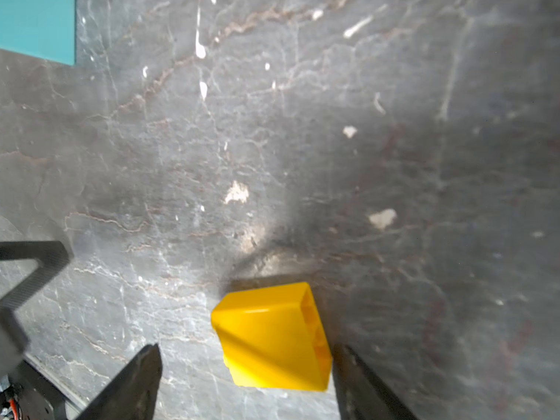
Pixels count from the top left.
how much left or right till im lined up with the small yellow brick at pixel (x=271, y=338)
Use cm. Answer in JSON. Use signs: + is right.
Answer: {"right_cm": 0.7}
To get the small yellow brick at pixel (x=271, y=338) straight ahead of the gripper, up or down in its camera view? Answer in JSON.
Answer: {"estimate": "up"}
